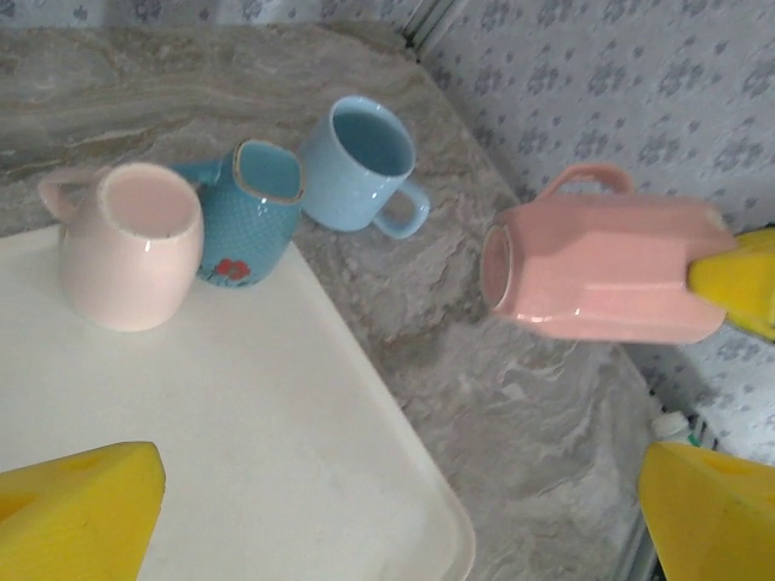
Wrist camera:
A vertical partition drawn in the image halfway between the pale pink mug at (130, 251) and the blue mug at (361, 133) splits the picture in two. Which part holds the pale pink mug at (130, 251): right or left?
left

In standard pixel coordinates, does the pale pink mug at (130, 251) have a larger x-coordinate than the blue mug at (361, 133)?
no

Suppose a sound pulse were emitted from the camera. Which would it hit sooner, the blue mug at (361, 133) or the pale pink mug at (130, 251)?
the pale pink mug

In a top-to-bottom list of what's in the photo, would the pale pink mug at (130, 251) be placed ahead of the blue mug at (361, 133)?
no

